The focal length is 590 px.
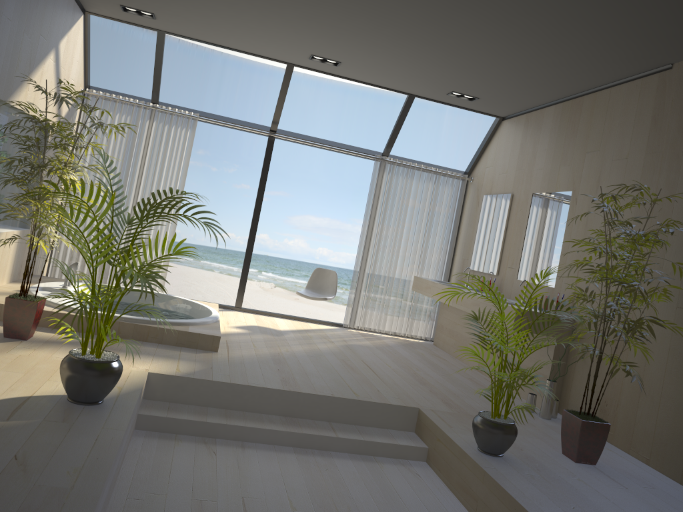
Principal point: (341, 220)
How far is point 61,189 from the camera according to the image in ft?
13.3

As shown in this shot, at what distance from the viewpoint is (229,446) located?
11.4 ft

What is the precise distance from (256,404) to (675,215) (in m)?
3.07

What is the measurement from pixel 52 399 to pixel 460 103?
16.3 feet

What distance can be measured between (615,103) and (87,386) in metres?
4.36

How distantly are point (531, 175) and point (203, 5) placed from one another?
348cm

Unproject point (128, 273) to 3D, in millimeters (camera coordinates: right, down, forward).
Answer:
(-984, 245, 2726)

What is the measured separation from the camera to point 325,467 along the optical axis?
3.43 meters

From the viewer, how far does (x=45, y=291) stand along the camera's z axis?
5.03m

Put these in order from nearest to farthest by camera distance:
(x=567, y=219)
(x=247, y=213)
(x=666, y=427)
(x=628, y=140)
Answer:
(x=666, y=427) → (x=628, y=140) → (x=567, y=219) → (x=247, y=213)

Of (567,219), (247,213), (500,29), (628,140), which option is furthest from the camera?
(247,213)

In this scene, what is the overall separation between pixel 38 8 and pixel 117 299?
276 cm

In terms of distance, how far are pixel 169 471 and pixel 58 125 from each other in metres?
2.41

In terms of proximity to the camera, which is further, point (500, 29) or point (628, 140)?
point (628, 140)

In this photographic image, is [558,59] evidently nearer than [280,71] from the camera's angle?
Yes

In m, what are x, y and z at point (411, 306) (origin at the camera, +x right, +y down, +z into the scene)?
(0.85, 1.04, 7.15)

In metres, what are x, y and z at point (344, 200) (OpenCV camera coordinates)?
(0.09, -0.59, 17.29)

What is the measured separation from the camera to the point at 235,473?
10.2 ft

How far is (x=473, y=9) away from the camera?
4013 millimetres

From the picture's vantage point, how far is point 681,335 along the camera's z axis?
374 cm

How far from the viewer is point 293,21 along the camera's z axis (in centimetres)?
493

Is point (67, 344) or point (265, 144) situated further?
point (265, 144)

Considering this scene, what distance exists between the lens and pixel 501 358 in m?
3.12
